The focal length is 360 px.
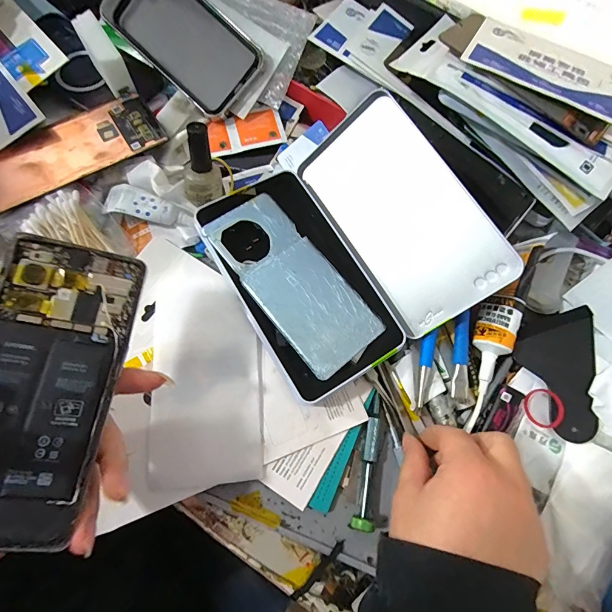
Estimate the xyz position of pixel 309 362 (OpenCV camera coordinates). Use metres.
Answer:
(0.003, 0.044, 0.275)

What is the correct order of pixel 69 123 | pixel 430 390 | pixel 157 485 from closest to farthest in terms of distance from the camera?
pixel 157 485 → pixel 430 390 → pixel 69 123

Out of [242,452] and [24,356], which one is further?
[242,452]

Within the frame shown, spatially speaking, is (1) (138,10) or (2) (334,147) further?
(1) (138,10)

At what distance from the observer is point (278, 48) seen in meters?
0.353

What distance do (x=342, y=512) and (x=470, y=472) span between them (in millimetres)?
120

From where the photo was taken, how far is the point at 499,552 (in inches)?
7.23

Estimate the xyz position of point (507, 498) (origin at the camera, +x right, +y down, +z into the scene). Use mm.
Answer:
(109, 105, 193)

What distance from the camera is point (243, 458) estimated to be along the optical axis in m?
0.271

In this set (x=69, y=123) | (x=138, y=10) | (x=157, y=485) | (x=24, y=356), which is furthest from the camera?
(x=138, y=10)

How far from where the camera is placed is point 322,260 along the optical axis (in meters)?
0.307

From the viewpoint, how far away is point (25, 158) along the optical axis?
1.012 ft

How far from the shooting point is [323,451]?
28.2 centimetres

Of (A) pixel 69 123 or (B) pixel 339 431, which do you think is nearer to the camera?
(B) pixel 339 431

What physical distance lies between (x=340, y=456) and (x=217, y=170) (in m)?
0.267

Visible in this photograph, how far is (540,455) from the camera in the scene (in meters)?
0.282

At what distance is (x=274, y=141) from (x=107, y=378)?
0.872ft

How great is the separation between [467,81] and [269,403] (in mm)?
312

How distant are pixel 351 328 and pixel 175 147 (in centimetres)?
24.0

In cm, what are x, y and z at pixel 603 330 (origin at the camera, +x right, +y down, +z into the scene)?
(25.4, 2.1, 30.3)

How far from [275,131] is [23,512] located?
1.147 ft

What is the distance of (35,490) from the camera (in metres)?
0.183

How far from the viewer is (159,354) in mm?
290
